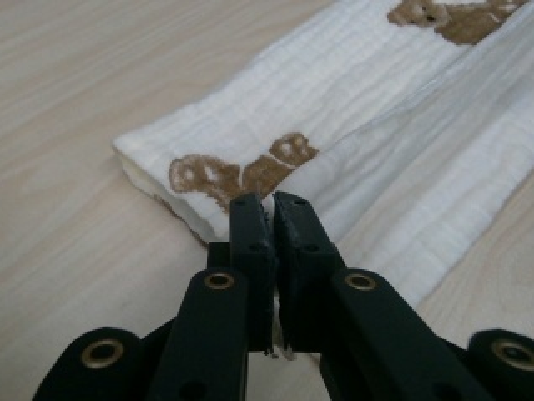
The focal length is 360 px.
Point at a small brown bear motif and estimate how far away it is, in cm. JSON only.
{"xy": [464, 22], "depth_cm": 21.4}
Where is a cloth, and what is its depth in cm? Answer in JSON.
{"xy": [401, 96], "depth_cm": 19.1}
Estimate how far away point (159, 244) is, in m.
0.158
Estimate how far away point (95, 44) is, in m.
0.227
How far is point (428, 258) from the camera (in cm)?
13.8
